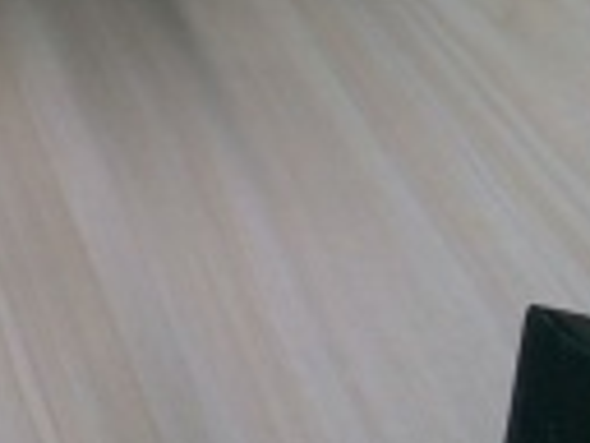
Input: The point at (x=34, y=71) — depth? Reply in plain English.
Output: From where the picture was taken, the point at (x=34, y=71) is about 281 millimeters away.
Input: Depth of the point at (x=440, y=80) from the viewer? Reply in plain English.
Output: The camera depth at the point at (x=440, y=80) is 286 millimeters.
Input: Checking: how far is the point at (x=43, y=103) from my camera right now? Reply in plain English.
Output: The camera depth at the point at (x=43, y=103) is 273 millimeters.
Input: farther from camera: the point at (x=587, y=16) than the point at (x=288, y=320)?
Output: yes
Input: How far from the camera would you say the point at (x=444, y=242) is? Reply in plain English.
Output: The point at (x=444, y=242) lies at roughly 254 millimeters from the camera.
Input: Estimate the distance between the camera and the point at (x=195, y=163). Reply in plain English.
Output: Relative to the camera, the point at (x=195, y=163) sits at a depth of 264 millimeters.
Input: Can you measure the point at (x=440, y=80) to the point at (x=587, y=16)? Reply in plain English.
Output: The straight-line distance between the point at (x=440, y=80) and the point at (x=587, y=16) is 48 millimeters.
